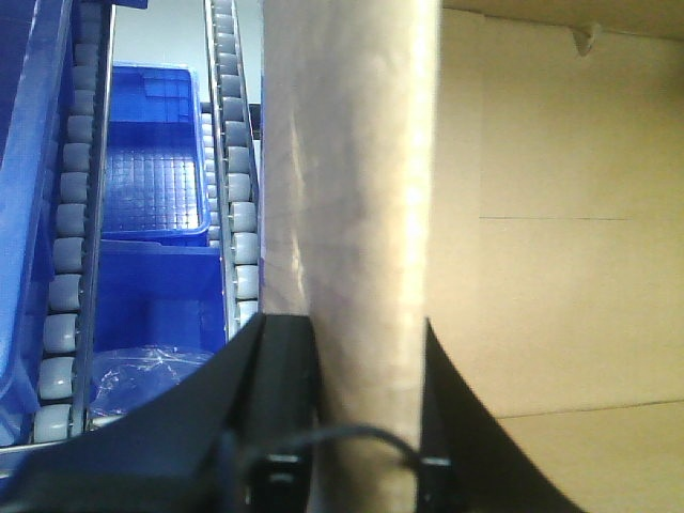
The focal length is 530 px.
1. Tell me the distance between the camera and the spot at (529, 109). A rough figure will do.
35 cm
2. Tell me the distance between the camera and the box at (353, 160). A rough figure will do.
8 cm
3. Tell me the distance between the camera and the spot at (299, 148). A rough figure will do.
13 cm
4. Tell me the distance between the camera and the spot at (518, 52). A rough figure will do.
34 cm
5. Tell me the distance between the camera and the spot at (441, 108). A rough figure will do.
33 cm
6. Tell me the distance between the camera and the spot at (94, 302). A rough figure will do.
44 cm
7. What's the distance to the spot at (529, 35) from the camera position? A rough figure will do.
34 cm
